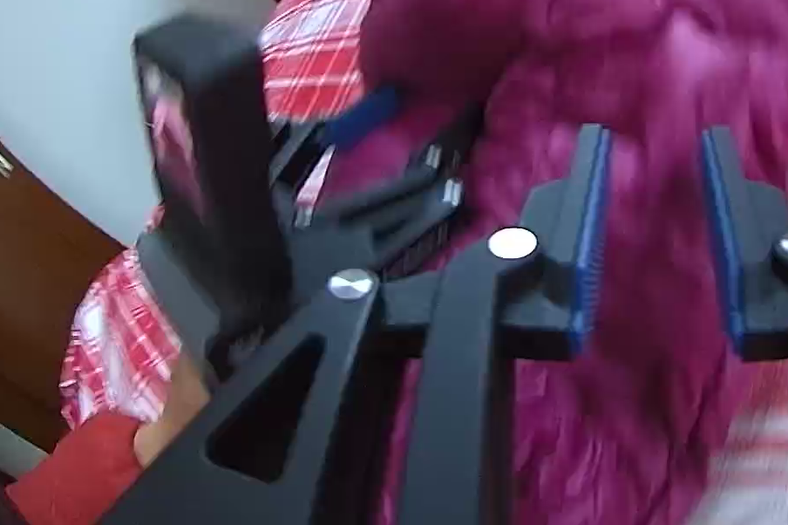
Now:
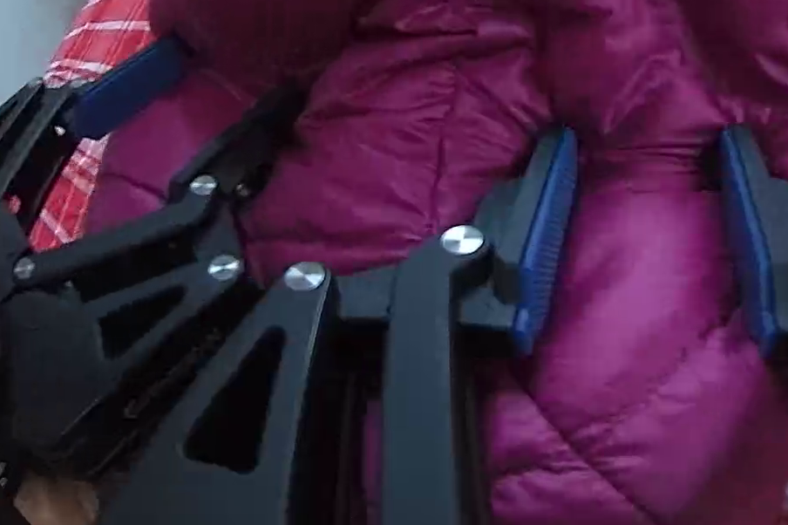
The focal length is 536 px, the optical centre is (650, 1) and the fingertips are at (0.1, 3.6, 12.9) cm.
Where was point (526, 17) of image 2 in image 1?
[613, 60]
